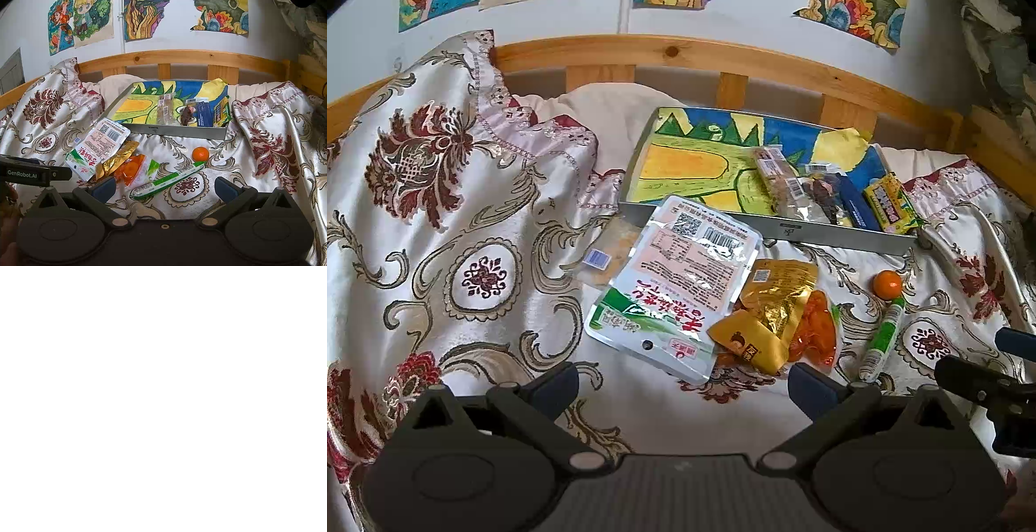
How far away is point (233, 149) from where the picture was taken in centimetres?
29.4

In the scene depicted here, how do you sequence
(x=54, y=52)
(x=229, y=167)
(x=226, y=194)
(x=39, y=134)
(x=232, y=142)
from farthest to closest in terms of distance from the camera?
(x=54, y=52) → (x=39, y=134) → (x=232, y=142) → (x=229, y=167) → (x=226, y=194)

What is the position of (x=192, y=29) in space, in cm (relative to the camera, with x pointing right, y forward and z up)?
(10.6, 47.6, 43.9)

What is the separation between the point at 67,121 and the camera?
37.2cm

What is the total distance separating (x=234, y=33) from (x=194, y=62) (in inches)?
8.60

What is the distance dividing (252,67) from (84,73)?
72.6cm

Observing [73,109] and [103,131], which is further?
[73,109]

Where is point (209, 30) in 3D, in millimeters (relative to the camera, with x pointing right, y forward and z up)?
(174, 464, 430)

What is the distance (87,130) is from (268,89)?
56.7 centimetres

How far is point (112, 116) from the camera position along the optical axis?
0.469 meters

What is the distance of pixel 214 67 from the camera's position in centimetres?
48.5

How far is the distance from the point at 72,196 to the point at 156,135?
29.7 centimetres

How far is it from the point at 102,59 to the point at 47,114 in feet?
1.111

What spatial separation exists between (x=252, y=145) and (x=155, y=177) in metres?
0.185

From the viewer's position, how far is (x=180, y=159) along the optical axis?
0.295 meters

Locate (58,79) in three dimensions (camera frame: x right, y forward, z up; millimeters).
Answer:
(-412, 445, 238)

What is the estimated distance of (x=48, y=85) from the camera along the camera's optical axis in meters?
0.421

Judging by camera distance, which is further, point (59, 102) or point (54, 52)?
point (54, 52)

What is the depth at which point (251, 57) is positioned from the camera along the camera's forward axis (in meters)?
0.425

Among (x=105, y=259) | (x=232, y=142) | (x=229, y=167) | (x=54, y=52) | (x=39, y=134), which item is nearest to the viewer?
(x=105, y=259)

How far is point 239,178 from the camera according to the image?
20.9 cm

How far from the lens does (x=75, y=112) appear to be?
1.349 ft

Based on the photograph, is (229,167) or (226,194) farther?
(229,167)
